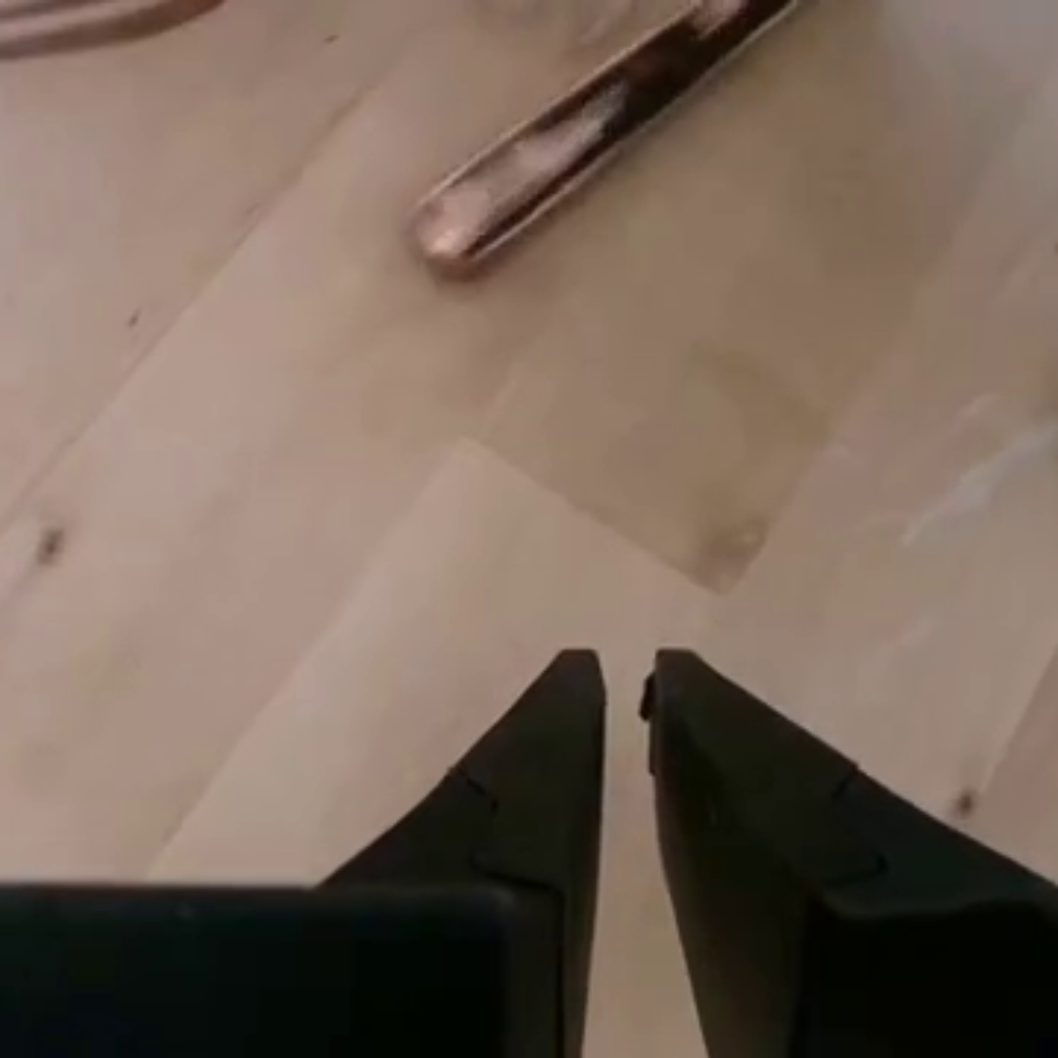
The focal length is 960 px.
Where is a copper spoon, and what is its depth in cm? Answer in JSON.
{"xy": [533, 166], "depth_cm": 15.4}
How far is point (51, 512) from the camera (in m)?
0.137
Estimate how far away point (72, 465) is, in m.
0.139
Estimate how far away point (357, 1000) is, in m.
0.036
